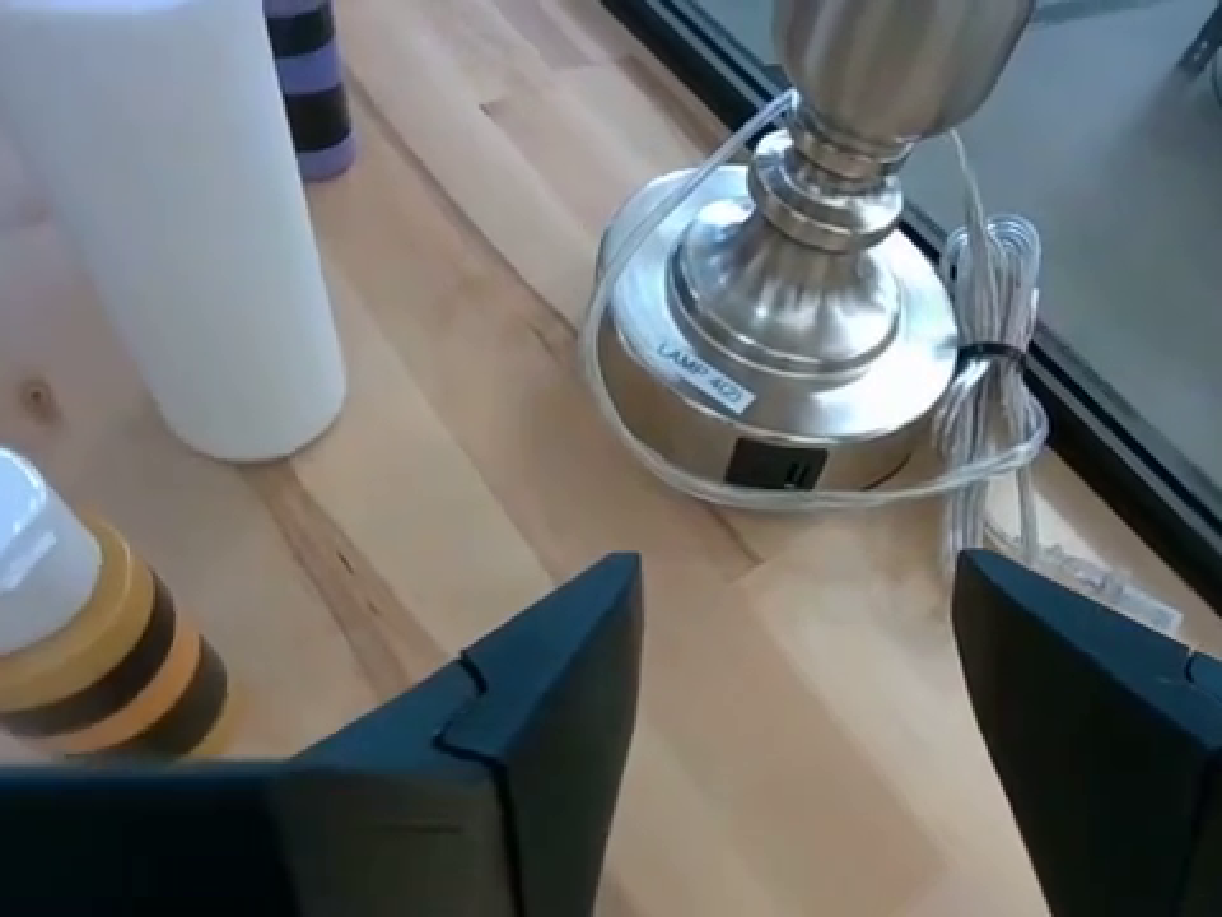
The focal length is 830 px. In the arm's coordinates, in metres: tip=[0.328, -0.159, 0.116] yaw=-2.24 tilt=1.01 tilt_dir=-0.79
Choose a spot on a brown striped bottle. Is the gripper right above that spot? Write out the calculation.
Brown striped bottle: pixel (34, 625)
Where the gripper would land: (689, 821)
Error right in the picture ~ -0.114 m
Error up in the picture ~ 0.003 m
Picture right, in the arm's axes = (cos(yaw), sin(yaw)) = (cos(-2.24), sin(-2.24)) = (-0.620, -0.784)
Picture up, in the arm's axes = (-sin(yaw), cos(yaw)) = (0.784, -0.620)
Move = error right * picture right + error up * picture up = -0.114 * (-0.620, -0.784) + 0.003 * (0.784, -0.620) = (0.073, 0.088) m
Goal = tip + move = (0.328, -0.159) + (0.073, 0.088) = (0.401, -0.071) m
Length of the move = sqrt(0.073**2 + 0.088**2) = 0.114 m
Lined up (within 0.02 m)? 0.114 >= 0.02, so no
